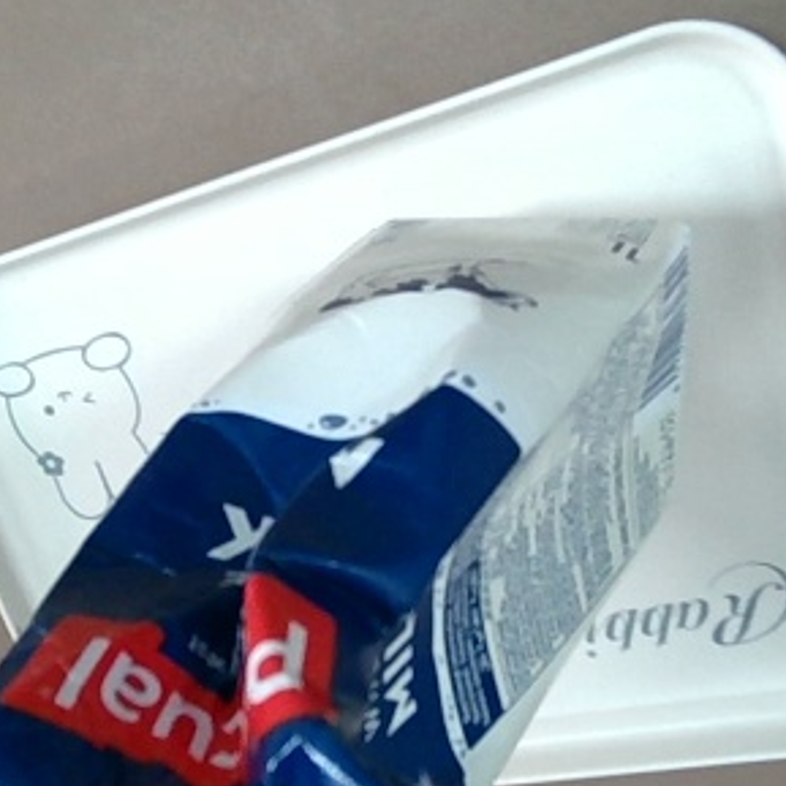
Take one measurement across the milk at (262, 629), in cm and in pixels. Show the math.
Physical size ≈ 6.8 cm
Opposite edges: (76, 552), (521, 736)
Size in the image = √((521 - 76)² + (736 - 552)²) = 482 px
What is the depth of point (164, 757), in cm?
11.2
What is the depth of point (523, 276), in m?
0.217
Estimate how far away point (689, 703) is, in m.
0.340
